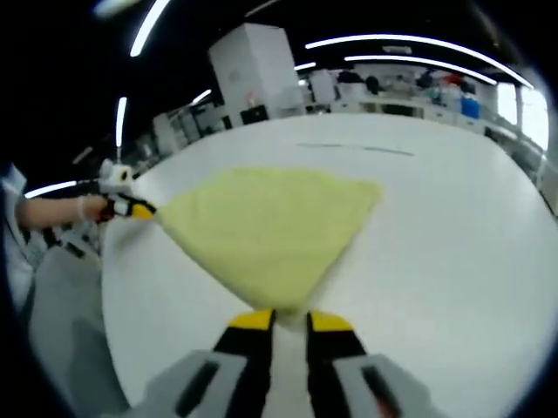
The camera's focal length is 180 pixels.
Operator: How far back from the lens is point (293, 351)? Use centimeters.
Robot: 10.4 cm
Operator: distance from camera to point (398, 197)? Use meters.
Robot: 0.203 m
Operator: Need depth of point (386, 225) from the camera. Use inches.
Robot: 6.8 in
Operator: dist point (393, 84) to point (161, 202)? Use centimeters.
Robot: 597.4 cm
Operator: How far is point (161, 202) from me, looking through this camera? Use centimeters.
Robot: 40.5 cm
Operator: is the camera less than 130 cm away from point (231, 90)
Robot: no
